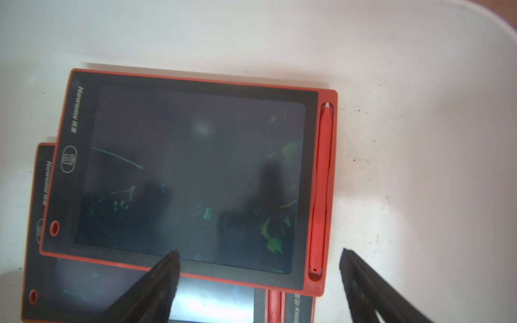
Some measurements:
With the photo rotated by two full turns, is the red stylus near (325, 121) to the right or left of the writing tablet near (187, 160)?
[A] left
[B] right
[B]

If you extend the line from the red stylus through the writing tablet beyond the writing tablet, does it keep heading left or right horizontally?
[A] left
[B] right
[A]

